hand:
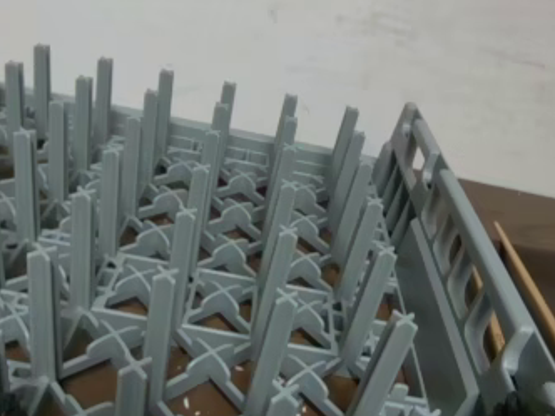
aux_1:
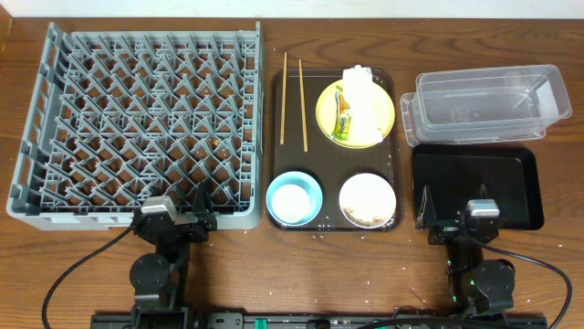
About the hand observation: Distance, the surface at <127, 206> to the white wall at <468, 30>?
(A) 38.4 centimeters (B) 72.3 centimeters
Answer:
A
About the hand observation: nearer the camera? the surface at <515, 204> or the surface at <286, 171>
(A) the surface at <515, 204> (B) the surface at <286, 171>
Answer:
B
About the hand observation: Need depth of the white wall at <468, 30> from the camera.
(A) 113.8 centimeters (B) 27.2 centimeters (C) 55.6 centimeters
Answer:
C
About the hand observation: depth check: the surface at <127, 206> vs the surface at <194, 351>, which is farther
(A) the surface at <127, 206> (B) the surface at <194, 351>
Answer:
A
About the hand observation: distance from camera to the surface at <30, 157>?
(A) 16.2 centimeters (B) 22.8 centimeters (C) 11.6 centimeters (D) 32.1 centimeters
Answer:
D
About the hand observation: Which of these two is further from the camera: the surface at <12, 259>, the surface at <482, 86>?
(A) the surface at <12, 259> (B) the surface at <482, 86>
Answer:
B
